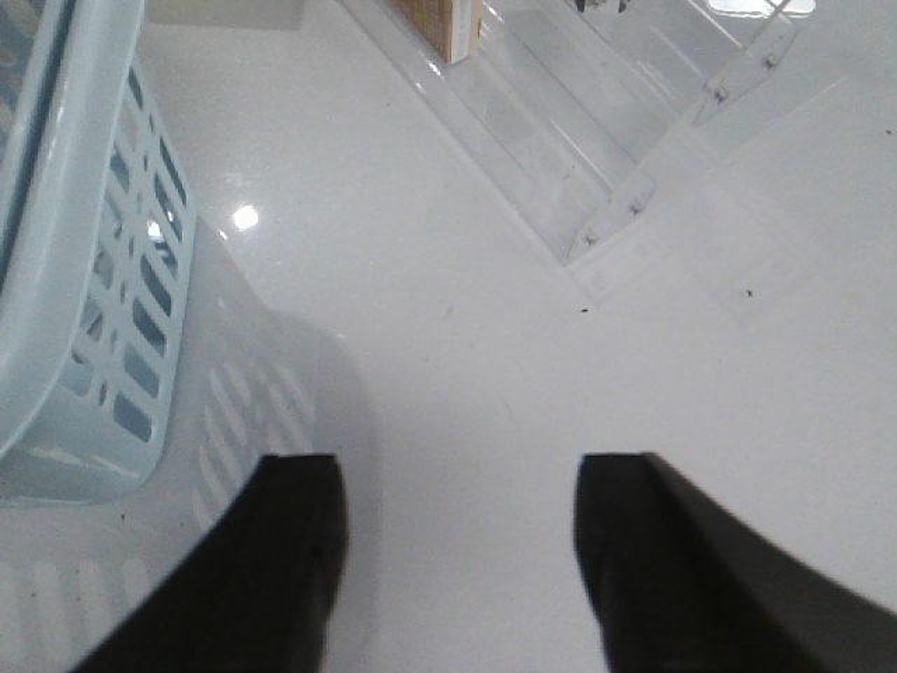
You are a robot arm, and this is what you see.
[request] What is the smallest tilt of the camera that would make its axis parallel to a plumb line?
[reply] 20 degrees
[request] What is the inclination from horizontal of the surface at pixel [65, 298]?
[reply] 85 degrees
